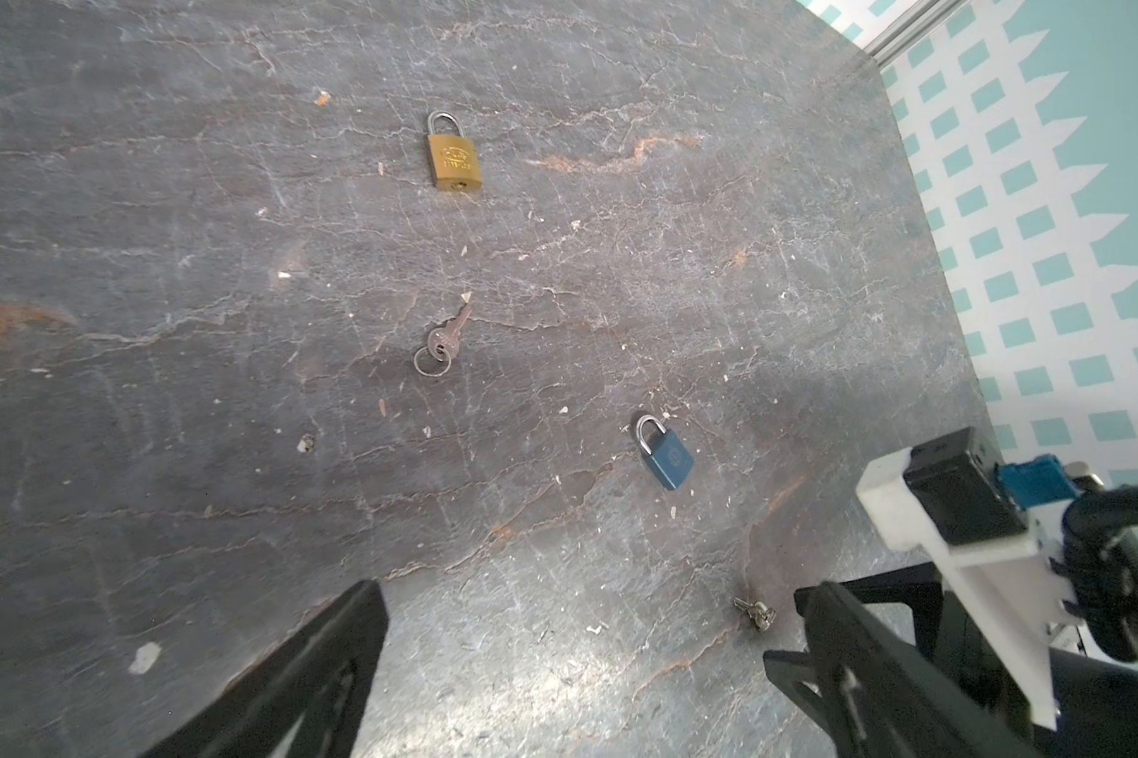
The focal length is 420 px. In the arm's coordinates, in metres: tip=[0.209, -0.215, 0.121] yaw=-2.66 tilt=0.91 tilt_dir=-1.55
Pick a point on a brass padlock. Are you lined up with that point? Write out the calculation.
Brass padlock: pixel (452, 151)
Going straight down, the gripper lands at: (456, 565)
Error right in the picture ≈ -0.024 m
Error up in the picture ≈ 0.191 m
Picture right, in the arm's axes = (cos(yaw), sin(yaw)) = (cos(-2.66), sin(-2.66)) = (-0.886, -0.463)
Picture up, in the arm's axes = (-sin(yaw), cos(yaw)) = (0.463, -0.886)
Move = error right × picture right + error up × picture up = -0.024 × (-0.886, -0.463) + 0.191 × (0.463, -0.886) = (0.110, -0.158) m
Target = tip + move = (0.209, -0.215) + (0.110, -0.158) = (0.319, -0.373) m
Length of the move = √(0.110² + (-0.158)²) = 0.193 m
Lined up (within 0.02 m)? 0.193 ≥ 0.02, so no
